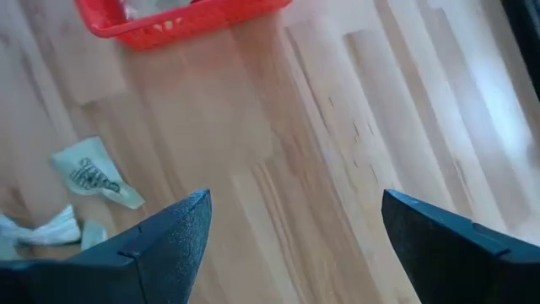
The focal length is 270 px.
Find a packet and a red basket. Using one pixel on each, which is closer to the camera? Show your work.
Packet: at (83, 164), depth ≈ 18.6 cm
Red basket: at (145, 33), depth ≈ 16.4 cm
Compare the depths: 16.4 < 18.6
Answer: red basket
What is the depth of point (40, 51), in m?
0.187
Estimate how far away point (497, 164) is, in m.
0.264
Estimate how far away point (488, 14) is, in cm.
27.3
